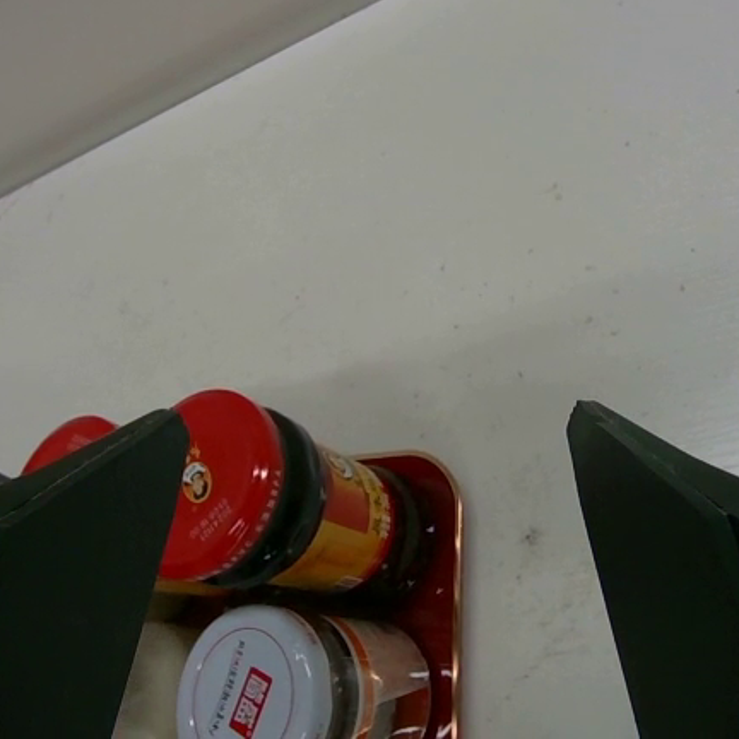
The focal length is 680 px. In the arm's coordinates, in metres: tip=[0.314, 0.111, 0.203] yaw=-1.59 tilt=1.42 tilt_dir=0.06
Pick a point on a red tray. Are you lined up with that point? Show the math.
Red tray: at (426, 611)
Where the gripper would land if lowered vertically: (592, 567)
Error right in the image ≈ -0.077 m
Error up in the image ≈ -0.011 m
Image right, in the arm's axes = (cos(yaw), sin(yaw)) = (cos(-1.59), sin(-1.59)) = (-0.019, -1.000)
Image up, in the arm's axes = (-sin(yaw), cos(yaw)) = (1.000, -0.019)
Move = error right · image right + error up · image up = -0.077 · (-0.019, -1.000) + (-0.011) · (1.000, -0.019) = (-0.010, 0.077) m
Goal = tip + move = (0.314, 0.111) + (-0.010, 0.077) = (0.304, 0.188) m
Distance to move = √((-0.010)² + 0.077²) = 0.078 m
Lined up (within 0.02 m)? 0.078 ≥ 0.02, so no
